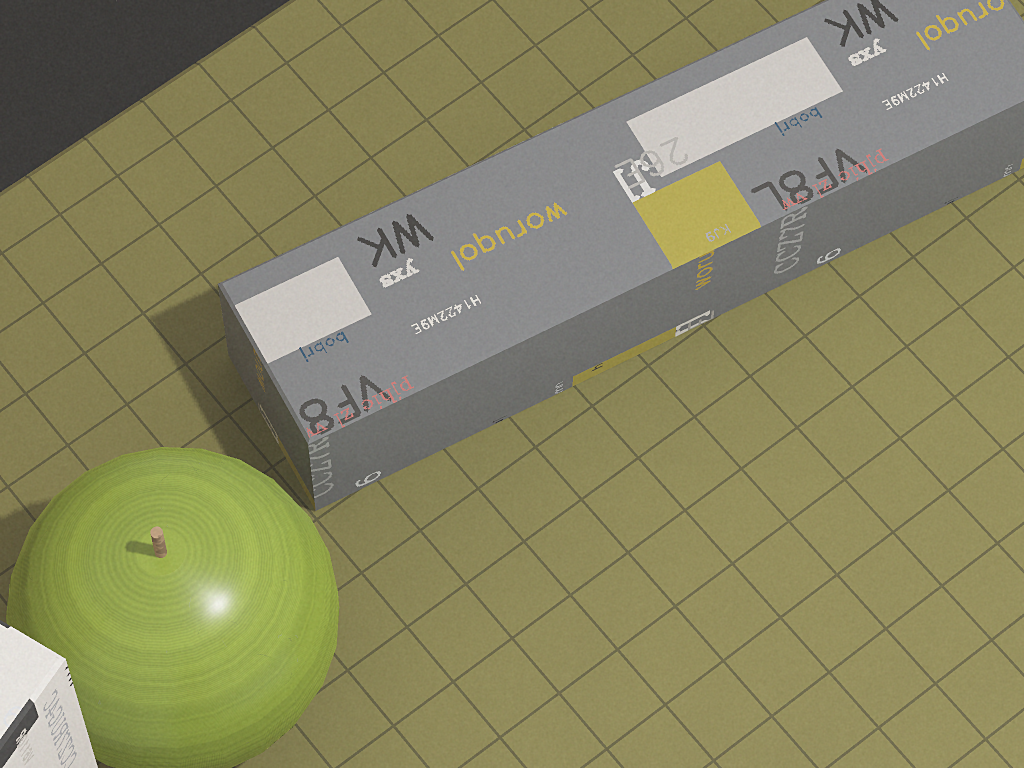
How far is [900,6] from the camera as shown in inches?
31.97

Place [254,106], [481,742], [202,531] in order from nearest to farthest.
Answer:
[202,531] → [481,742] → [254,106]

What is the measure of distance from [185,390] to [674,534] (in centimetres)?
11.5

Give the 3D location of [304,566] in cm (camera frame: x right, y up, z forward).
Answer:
(-4.2, -3.7, 73.6)

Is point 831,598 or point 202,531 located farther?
point 831,598

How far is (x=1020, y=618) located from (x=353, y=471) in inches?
5.89

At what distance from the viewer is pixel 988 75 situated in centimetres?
80.4

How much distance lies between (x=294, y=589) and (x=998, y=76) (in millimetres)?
202

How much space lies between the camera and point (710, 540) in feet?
2.608

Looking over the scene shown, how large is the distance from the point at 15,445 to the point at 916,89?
21.7cm

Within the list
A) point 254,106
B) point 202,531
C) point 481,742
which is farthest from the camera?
point 254,106

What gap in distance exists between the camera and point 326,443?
76.9cm

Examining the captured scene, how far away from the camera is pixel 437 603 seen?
2.586ft

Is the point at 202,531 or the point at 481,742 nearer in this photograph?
the point at 202,531

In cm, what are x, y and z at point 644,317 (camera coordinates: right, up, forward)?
(2.9, 1.5, 79.8)

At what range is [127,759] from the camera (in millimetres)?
736

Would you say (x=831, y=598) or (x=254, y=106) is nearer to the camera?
(x=831, y=598)

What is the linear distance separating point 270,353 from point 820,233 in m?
0.129

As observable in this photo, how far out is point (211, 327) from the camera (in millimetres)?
817

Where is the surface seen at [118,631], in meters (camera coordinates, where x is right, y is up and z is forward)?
(-0.079, -0.050, 0.720)

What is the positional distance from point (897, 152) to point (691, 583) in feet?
0.347

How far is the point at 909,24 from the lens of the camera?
2.658 ft

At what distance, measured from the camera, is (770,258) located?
31.72 inches
